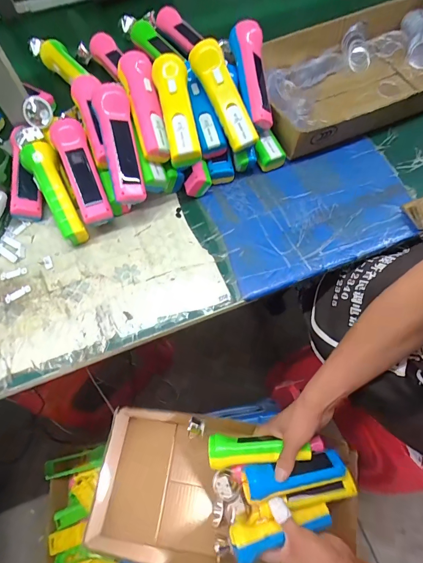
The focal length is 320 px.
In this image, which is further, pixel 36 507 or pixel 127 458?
pixel 36 507

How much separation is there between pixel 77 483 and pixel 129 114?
0.92m

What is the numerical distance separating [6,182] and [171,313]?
1.111 ft

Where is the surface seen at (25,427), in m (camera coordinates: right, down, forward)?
(-0.621, 0.489, 1.082)

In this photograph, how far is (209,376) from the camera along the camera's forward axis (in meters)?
1.13

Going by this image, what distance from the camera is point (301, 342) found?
1184mm

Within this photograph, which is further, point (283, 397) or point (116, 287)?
point (283, 397)

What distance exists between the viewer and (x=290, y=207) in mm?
515

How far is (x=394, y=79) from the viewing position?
2.106ft

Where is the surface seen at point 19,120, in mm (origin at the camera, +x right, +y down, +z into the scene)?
(-311, -261, 522)

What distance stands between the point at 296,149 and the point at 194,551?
701 millimetres

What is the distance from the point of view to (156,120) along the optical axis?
459 mm

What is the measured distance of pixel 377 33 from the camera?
724 millimetres

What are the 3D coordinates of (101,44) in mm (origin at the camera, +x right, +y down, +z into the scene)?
(-211, -456, 619)

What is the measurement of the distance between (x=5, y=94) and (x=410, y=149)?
2.210ft

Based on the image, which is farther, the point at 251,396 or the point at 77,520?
the point at 251,396

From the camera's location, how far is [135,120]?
1.522 ft

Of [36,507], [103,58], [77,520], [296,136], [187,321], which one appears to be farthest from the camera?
[36,507]

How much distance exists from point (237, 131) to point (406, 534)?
1.19 metres

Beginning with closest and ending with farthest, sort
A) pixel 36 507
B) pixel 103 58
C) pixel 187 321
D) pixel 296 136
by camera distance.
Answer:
pixel 187 321 < pixel 296 136 < pixel 103 58 < pixel 36 507

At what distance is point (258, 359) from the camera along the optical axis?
1.16 m

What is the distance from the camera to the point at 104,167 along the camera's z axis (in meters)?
0.48

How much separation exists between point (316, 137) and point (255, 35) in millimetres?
180
